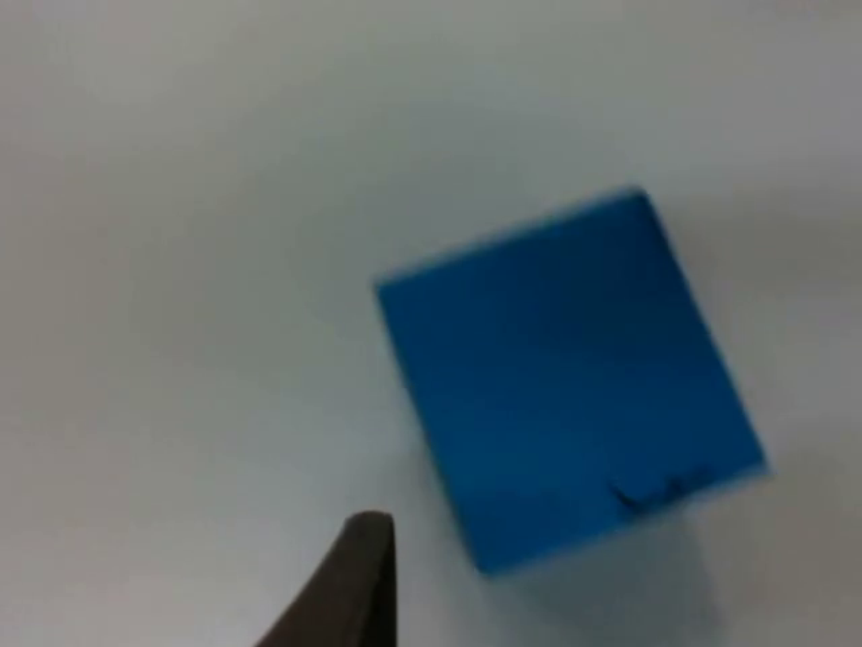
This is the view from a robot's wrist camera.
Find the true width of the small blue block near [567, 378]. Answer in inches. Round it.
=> 2
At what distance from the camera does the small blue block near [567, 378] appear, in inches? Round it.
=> 5
